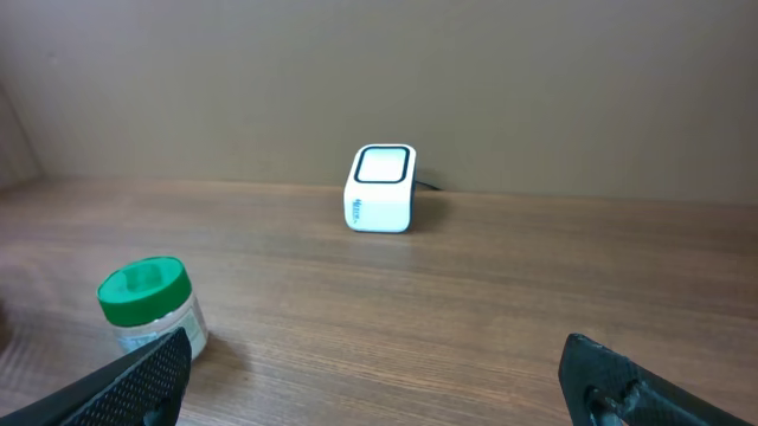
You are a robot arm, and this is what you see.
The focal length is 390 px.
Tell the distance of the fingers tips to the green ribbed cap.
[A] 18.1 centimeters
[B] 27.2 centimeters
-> [B] 27.2 centimeters
